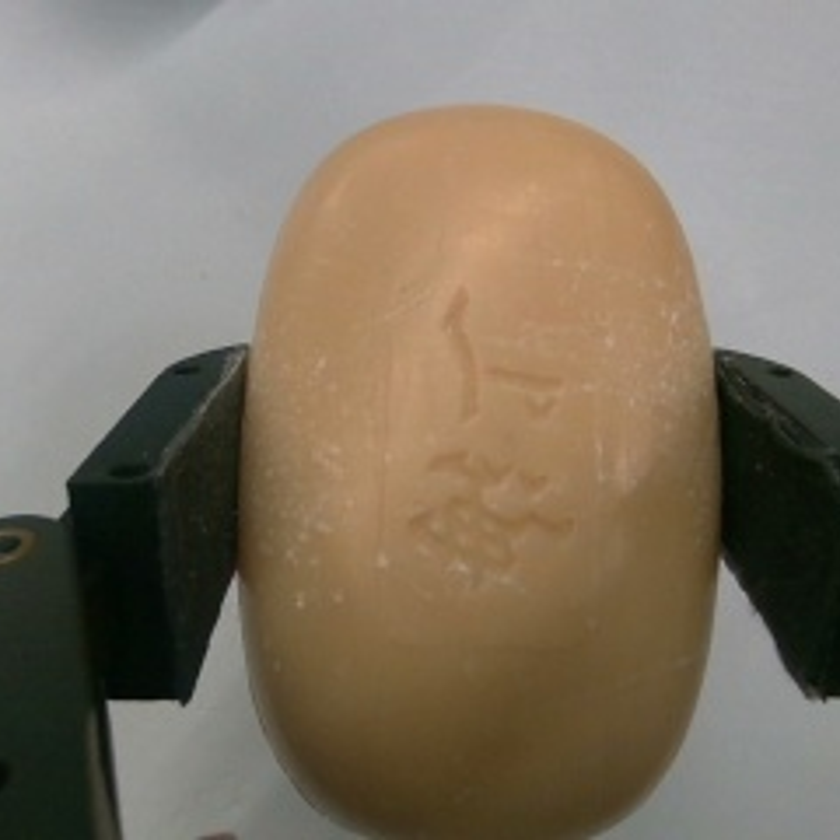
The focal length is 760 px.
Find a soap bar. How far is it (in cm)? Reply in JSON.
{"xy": [481, 463], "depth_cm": 8.2}
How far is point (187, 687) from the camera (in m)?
0.080
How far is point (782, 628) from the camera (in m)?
0.085
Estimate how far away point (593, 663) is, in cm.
8.1
